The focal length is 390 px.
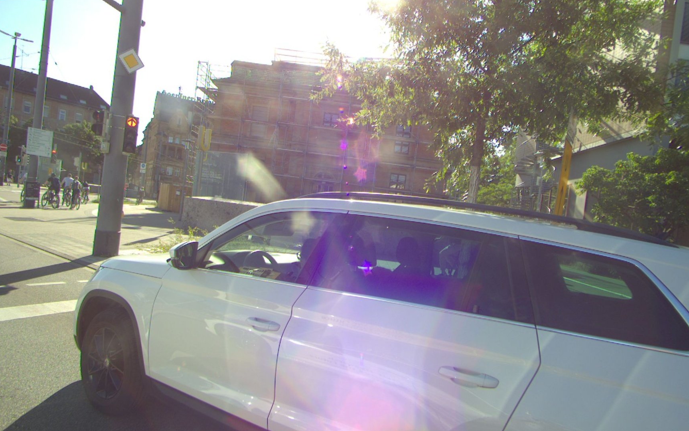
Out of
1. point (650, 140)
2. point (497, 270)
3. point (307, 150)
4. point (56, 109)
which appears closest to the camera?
point (497, 270)

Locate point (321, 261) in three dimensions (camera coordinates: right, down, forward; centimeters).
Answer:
(-22, 43, 382)

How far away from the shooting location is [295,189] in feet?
107

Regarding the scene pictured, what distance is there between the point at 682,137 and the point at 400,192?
95.6 ft

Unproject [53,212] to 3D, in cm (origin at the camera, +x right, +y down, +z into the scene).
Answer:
(-1376, -15, 1879)

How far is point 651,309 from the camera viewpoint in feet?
4.57

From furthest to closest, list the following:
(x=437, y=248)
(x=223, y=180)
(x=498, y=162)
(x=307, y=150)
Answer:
(x=307, y=150)
(x=223, y=180)
(x=498, y=162)
(x=437, y=248)

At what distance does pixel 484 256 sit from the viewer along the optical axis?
1.77 metres

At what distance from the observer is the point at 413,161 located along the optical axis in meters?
33.0

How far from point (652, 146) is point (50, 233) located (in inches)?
568

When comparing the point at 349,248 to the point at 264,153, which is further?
the point at 264,153

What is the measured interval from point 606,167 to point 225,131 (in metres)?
28.4

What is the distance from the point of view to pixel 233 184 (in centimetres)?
2448

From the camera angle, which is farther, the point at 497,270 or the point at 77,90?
the point at 77,90

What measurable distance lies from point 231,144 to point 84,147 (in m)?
52.5

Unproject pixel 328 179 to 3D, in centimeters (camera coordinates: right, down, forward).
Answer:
(-125, -272, 3150)

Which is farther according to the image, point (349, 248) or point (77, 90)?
point (77, 90)

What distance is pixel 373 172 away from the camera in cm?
3332

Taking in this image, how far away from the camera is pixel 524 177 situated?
121 ft

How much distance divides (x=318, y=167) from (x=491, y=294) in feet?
98.8

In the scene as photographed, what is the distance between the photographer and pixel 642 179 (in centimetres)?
1912

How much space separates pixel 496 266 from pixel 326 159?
102 feet

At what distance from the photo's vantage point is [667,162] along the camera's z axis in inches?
704
